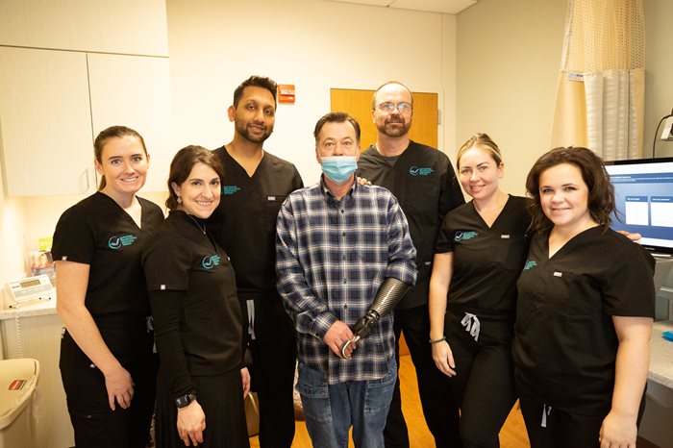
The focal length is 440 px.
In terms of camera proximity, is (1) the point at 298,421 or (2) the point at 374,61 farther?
(2) the point at 374,61

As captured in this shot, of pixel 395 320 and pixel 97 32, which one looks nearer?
pixel 395 320

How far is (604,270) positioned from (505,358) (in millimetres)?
514

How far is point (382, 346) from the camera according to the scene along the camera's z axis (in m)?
1.61

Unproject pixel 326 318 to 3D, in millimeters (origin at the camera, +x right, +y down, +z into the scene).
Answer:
(-35, 330, 1525)

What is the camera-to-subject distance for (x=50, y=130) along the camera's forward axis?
2451mm

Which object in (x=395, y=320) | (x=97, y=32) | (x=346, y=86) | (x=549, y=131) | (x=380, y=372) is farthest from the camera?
(x=346, y=86)

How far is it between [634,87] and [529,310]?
5.42 feet

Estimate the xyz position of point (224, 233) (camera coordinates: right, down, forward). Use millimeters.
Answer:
(-477, 39, 1866)

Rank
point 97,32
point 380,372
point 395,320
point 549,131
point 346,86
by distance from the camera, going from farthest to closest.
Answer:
point 346,86, point 549,131, point 97,32, point 395,320, point 380,372

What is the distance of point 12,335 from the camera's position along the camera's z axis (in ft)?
7.48

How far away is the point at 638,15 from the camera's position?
2.32 metres

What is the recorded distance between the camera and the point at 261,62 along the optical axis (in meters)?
3.38

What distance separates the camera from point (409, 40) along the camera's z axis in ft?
12.5

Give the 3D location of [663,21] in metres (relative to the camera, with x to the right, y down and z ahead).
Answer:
(1.71, -1.06, 2.29)

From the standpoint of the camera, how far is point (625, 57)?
2.34 meters

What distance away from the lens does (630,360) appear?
1290 millimetres

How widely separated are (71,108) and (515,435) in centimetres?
316

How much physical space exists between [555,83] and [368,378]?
2.53m

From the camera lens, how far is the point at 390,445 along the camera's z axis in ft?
6.84

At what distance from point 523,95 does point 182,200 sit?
9.03 ft

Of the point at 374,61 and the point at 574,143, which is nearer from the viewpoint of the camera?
the point at 574,143

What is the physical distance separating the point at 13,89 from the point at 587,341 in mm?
2940
